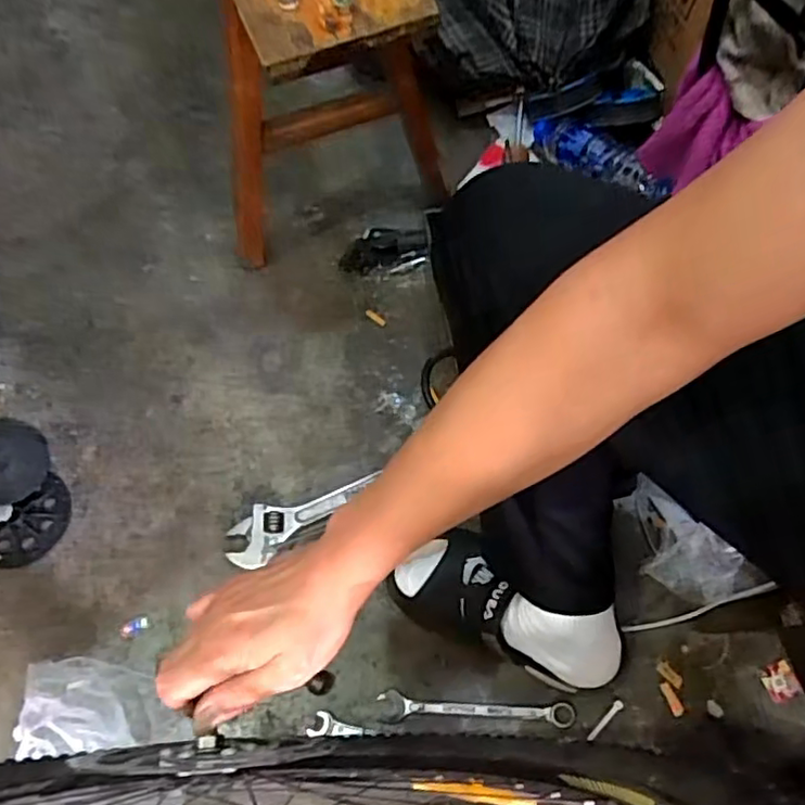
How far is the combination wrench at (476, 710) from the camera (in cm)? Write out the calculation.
Opposite edges: (379, 703), (575, 710)
Actual span across the view ≈ 21.3 cm
Span in pixels = √((575 − 379)² + (710 − 703)²) = 196 px
Focal length ≈ 670 px
Distance = focal length × actual span / span in pixels = 670 × 21.3 / 196 = 72.8 cm
